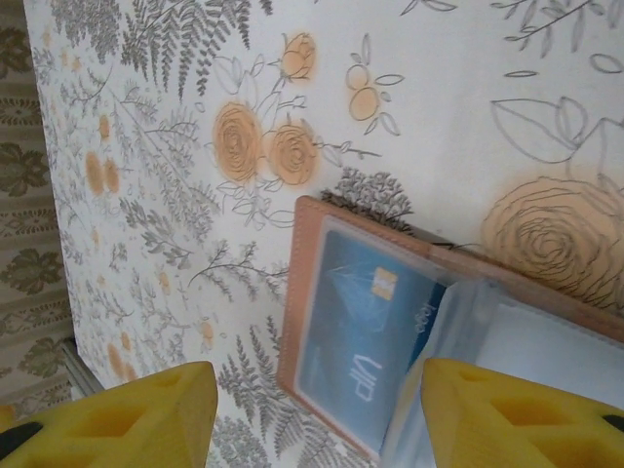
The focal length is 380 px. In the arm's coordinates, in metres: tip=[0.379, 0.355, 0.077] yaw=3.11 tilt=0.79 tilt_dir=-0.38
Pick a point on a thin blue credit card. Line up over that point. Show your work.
Thin blue credit card: pixel (375, 302)
Spot straight below the gripper: (419, 316)
Gap right in the picture ≈ -0.018 m
Gap up in the picture ≈ 0.000 m
Picture right, in the arm's axes = (cos(yaw), sin(yaw)) = (cos(3.11), sin(3.11)) = (-1.000, 0.032)
Picture up, in the arm's axes = (-sin(yaw), cos(yaw)) = (-0.032, -1.000)
Move = gap right × picture right + gap up × picture up = -0.018 × (-1.000, 0.032) + 0.000 × (-0.032, -1.000) = (0.018, -0.001) m
Goal = tip + move = (0.379, 0.355) + (0.018, -0.001) = (0.397, 0.354) m
Distance to move = √(0.018² + (-0.001)²) = 0.018 m
Lined up before the move (within 0.02 m)? 0.018 < 0.02, so yes
